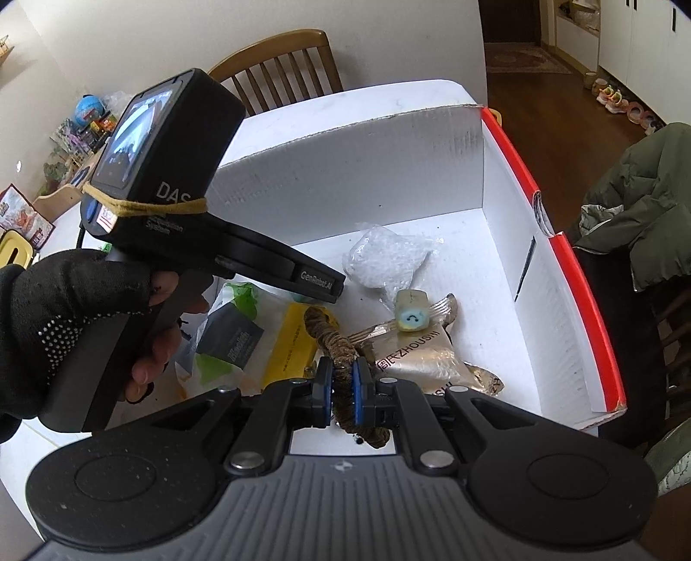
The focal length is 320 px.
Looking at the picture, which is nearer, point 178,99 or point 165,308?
point 178,99

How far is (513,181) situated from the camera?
16.4cm

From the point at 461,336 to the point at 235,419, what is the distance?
184 millimetres

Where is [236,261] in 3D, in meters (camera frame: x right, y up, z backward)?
(-0.045, 0.011, -0.134)

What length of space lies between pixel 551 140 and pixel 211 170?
1.74 metres

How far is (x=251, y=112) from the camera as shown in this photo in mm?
1026

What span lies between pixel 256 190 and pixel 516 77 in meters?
2.32

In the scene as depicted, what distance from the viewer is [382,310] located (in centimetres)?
25.0

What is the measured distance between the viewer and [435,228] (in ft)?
0.90

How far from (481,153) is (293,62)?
3.185ft

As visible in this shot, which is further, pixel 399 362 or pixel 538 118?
pixel 538 118

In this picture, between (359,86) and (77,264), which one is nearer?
(77,264)

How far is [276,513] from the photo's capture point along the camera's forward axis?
0.138 ft

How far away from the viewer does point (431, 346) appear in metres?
0.18

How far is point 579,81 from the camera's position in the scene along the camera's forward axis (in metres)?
1.47

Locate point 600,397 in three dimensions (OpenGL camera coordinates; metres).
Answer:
(0.106, -0.045, -0.095)

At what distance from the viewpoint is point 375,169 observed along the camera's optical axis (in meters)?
0.24

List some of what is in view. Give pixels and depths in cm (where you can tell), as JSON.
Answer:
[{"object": "wooden chair", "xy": [281, 65], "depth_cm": 90.6}, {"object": "golden snack packet", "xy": [415, 363], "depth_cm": 17.2}, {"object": "box", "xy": [367, 173], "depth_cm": 24.4}, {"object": "green-white bag", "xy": [229, 341], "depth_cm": 22.6}, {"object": "yellow packet", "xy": [294, 341], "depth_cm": 22.3}, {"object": "green jacket", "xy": [648, 194]}]
